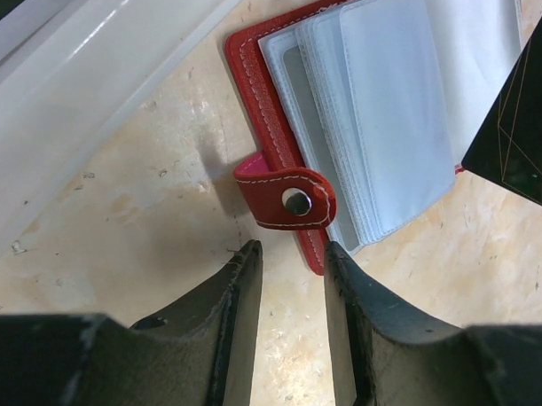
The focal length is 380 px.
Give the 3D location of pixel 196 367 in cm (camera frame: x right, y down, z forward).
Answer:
(-1.0, 2.2, 5.2)

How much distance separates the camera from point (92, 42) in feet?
0.248

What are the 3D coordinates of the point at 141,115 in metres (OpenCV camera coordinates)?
(-0.041, -0.028, 0.123)

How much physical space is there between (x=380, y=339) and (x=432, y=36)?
155 millimetres

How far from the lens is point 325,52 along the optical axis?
0.132m

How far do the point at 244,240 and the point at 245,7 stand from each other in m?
0.085

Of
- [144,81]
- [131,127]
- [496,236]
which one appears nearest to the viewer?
[144,81]

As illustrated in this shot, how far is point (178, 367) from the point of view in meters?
0.048

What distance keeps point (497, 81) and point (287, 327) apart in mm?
161

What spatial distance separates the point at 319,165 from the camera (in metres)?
0.146

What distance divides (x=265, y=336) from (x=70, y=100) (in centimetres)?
12.4

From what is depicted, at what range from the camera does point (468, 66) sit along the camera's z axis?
0.585 feet

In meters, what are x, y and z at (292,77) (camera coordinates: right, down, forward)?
(0.008, -0.044, 0.134)

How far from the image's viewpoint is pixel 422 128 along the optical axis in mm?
159

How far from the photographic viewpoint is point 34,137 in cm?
7.7

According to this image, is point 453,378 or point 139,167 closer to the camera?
point 453,378

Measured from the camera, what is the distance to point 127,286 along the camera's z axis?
0.133 meters

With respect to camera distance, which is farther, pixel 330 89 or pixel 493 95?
pixel 493 95

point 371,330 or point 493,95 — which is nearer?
point 371,330

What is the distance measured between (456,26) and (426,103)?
4.5 cm

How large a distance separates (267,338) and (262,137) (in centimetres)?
8.7

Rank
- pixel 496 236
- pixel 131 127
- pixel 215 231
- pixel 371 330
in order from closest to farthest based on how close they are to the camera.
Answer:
pixel 371 330 < pixel 131 127 < pixel 215 231 < pixel 496 236

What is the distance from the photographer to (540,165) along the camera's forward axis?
0.131 metres
